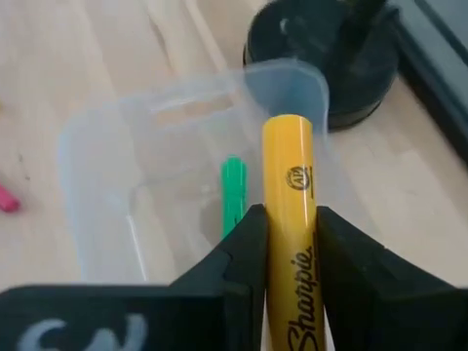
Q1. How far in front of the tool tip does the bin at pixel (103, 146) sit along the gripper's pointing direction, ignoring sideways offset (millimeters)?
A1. 130 mm

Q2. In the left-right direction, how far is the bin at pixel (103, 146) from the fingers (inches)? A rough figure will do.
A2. 5 in to the left

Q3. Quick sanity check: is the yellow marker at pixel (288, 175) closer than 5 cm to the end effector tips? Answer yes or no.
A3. yes

